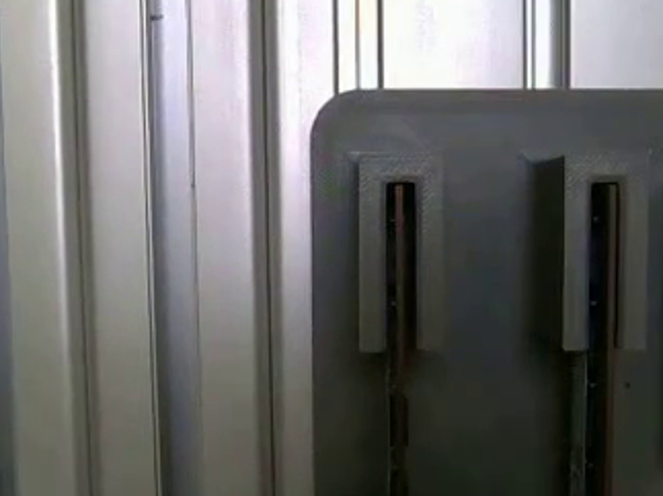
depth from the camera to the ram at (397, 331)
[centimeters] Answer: The camera is 15.3 cm from the ram at (397, 331).
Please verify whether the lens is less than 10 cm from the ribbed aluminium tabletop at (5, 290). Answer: no
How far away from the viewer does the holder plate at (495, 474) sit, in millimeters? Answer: Estimated at 163 mm.
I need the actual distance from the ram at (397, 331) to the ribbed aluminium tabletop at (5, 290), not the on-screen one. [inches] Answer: Just about 3.3 in.
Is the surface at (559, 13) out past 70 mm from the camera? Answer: yes
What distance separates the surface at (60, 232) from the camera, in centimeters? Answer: Estimated at 17.2 cm.
